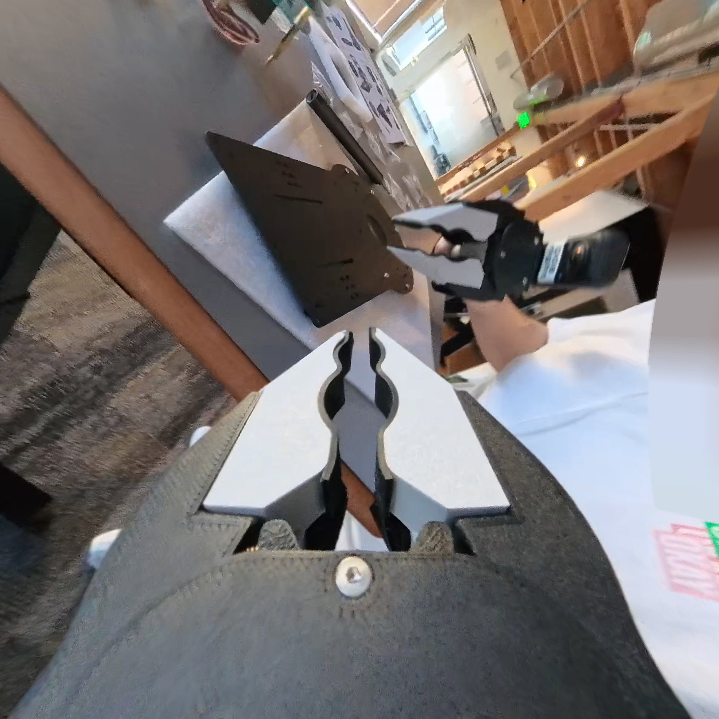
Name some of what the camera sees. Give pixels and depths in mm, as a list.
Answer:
- forearm (502, 331): 441 mm
- grey table (113, 70): 156 mm

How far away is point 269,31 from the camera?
1.132ft

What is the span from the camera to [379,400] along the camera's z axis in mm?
110

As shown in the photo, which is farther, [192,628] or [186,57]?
[186,57]

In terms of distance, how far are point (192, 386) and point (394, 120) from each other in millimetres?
1123

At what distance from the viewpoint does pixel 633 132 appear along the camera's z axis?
3989 mm

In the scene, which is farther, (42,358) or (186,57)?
(42,358)

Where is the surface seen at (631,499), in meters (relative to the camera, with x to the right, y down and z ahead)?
(0.207, 0.107, 0.233)

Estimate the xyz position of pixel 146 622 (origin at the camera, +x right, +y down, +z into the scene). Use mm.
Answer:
(-31, 39, 46)

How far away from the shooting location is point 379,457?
0.245 feet

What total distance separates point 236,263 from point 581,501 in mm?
311

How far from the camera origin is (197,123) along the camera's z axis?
19.3 centimetres

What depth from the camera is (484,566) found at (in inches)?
2.01

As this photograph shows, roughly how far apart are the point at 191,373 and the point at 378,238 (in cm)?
114.1

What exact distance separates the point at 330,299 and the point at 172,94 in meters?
0.149

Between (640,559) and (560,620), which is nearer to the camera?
(560,620)

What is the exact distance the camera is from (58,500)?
0.830m

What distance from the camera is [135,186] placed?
0.469ft
